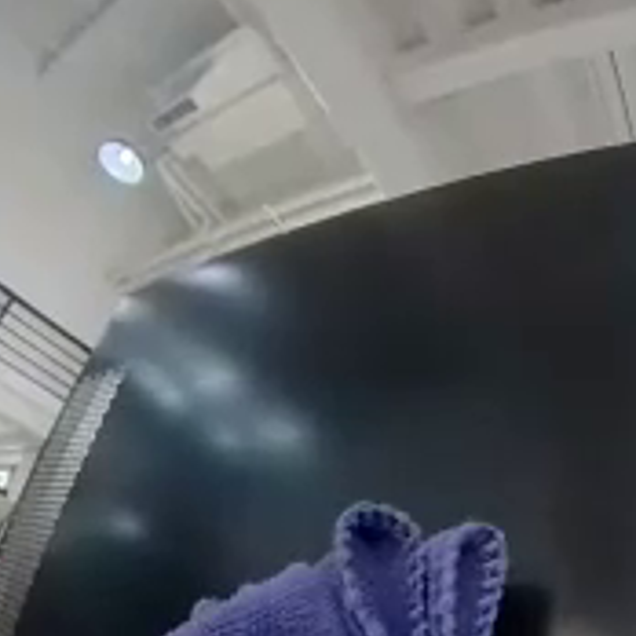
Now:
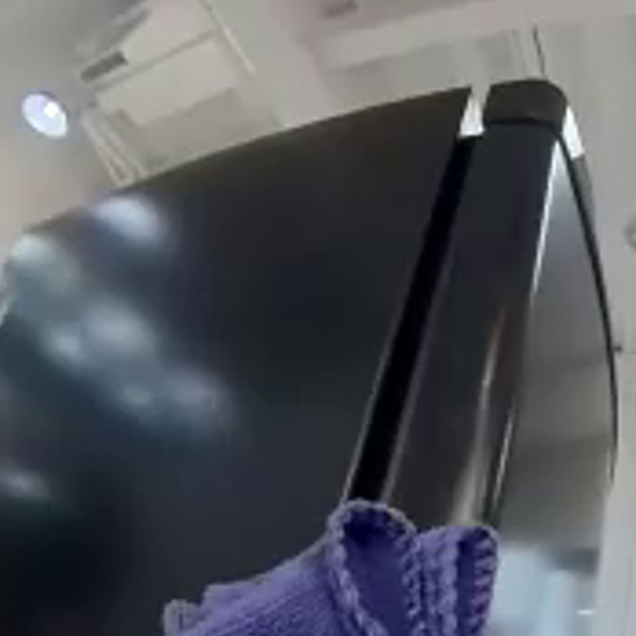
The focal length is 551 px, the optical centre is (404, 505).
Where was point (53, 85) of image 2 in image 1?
[127, 133]
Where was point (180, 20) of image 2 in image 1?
[249, 63]
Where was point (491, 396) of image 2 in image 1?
moved
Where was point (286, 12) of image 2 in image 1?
[360, 50]
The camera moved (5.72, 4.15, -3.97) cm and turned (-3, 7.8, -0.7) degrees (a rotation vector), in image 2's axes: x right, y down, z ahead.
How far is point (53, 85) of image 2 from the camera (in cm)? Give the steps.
Match in image 1: (127, 133)
Lens distortion: too large to triangulate
Depth ≈ 457.7 cm
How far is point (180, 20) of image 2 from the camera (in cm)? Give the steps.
Match in image 1: (249, 63)
Lens distortion: too large to triangulate
Depth ≈ 357.5 cm
